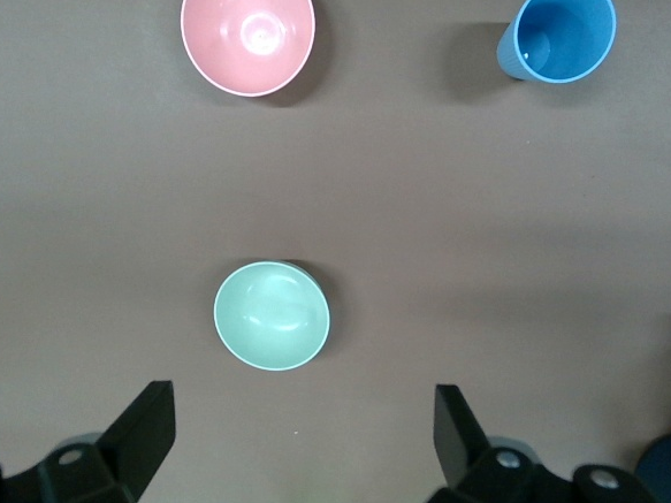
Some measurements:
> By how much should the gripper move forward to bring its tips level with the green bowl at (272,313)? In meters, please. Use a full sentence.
For the fingertips to be even with the green bowl at (272,313), the arm must advance 0.390 meters.
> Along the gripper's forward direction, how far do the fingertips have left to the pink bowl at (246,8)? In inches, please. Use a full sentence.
The pink bowl at (246,8) lies ahead of the gripper tips, along the gripper axis, by 13.5 inches.
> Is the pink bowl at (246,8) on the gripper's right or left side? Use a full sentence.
To center on the pink bowl at (246,8), the arm must translate left.
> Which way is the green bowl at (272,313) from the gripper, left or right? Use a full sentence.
The green bowl at (272,313) lies to the gripper's left.
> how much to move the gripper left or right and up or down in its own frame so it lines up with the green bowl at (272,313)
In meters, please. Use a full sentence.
The sideways and vertical offset from the gripper's axis to the green bowl at (272,313) is 0.068 meters to the left and 0.089 meters down.
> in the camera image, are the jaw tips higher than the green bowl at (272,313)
No.
